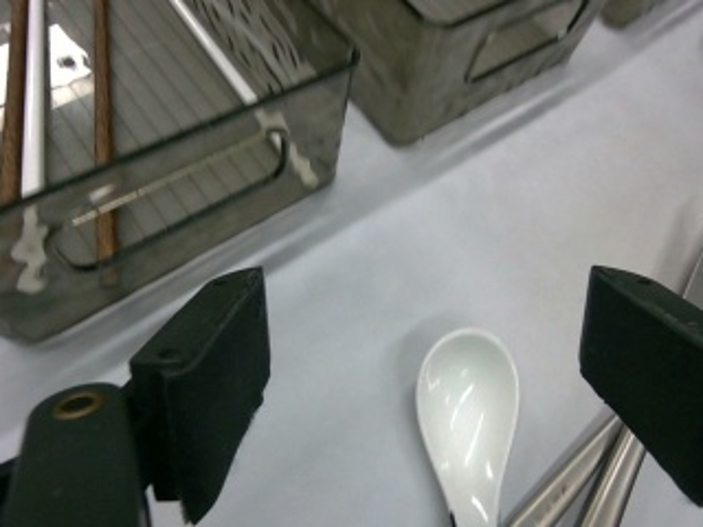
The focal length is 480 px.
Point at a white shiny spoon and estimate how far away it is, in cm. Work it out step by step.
Position in the image: (469, 378)
Edge pixels: (420, 428), (515, 428)
Apparent size = 515 - 420 = 95 px
Actual size ≈ 4.1 cm
Depth = focal length · actual size / apparent size = 480 · 4.1 / 95 = 20.7 cm
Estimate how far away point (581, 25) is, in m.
0.27
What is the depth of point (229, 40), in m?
0.25
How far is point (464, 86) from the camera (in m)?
0.23
